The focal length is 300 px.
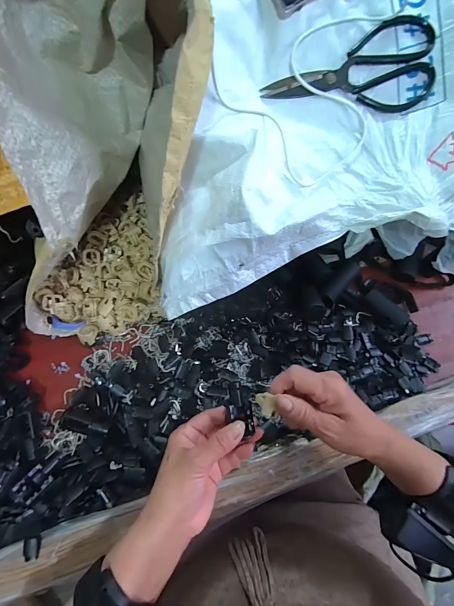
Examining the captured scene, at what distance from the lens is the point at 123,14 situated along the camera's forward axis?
10.30 inches

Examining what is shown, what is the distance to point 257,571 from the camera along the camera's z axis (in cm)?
30.9

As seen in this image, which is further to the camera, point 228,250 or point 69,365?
point 69,365

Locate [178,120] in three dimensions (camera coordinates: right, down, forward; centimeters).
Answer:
(-4.1, -15.4, 24.8)

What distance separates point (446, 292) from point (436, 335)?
3.16 inches

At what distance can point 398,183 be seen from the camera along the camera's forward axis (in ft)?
1.141

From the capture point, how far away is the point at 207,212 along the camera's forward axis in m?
0.342

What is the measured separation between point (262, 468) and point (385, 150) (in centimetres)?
41.1

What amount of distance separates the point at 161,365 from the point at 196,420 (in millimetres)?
107

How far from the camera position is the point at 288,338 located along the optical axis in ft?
1.282

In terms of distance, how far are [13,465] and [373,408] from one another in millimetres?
421

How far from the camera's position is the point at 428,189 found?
35.7 cm

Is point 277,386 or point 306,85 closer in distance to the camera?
point 277,386

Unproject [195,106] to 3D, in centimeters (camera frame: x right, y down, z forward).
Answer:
(-2.7, -16.9, 25.4)

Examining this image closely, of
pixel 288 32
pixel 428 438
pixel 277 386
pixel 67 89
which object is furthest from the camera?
pixel 428 438

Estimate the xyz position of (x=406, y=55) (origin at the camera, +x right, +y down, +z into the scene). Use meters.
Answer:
(0.217, -0.299, 0.357)

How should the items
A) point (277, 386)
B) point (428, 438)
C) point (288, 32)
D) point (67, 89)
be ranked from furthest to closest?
point (428, 438), point (288, 32), point (67, 89), point (277, 386)

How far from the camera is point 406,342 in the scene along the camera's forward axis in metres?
0.416

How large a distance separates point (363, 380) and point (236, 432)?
202 mm

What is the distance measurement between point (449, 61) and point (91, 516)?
66.0 cm

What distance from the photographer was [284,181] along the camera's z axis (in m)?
0.356

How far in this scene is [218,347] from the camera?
0.396m

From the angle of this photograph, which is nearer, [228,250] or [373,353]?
[228,250]
